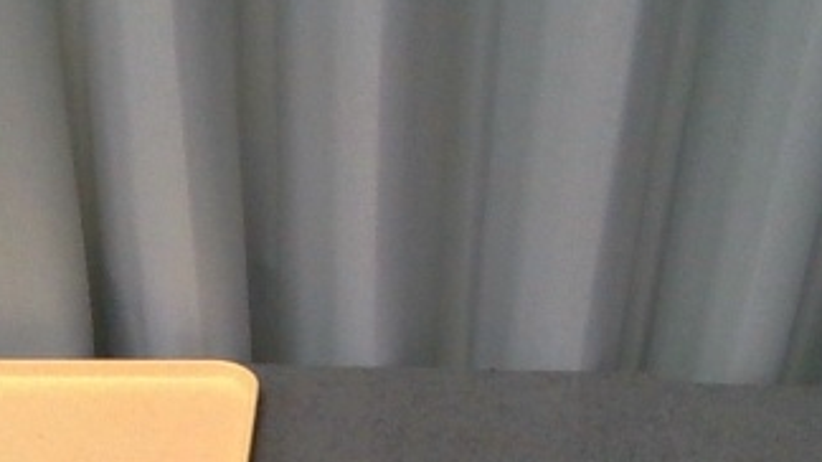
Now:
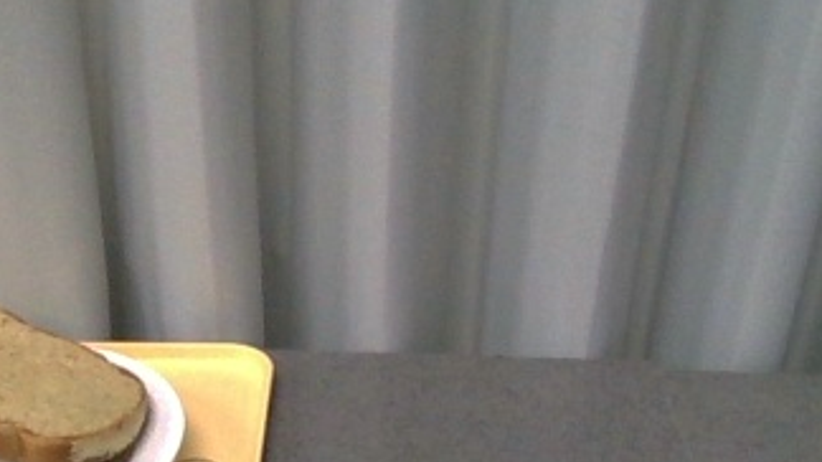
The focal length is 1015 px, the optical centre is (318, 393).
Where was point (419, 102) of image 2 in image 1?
[407, 111]
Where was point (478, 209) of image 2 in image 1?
[468, 219]
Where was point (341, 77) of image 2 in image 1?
[326, 85]
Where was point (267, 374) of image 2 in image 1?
[252, 391]
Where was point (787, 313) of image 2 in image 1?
[786, 323]
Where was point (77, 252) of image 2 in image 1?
[57, 267]
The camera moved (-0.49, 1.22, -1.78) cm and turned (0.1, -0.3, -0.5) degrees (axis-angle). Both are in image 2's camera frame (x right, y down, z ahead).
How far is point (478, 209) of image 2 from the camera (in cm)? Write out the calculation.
In image 1: (468, 219)
Lens distortion: small
Without the rotation = (468, 219) rotated by (-0.1, 0.3, 0.5) degrees = (475, 222)
Shift in y = 222 - 209 = 13 px
Pixels from centre = 222 - 393 = -171 px
Depth = (focal length × move down - pixels from centre × move ahead) / shift = (1015 × 1.22 - (-171) × (-1.78)) / 13 = (1238.3 - 304.38) / 13 = 933.92 / 13 = 71.8 cm
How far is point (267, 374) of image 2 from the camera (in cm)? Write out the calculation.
In image 1: (252, 391)
Lens distortion: small
Without the rotation = (252, 391) rotated by (-0.1, 0.3, 0.5) degrees = (257, 392)
Shift in y = 392 - 374 = 18 px
Pixels from centre = 392 - 393 = -1 px
Depth = (focal length × move down - pixels from centre × move ahead) / shift = (1015 × 1.22 - (-1) × (-1.78)) / 18 = (1238.3 - 1.78) / 18 = 1236.52 / 18 = 68.7 cm
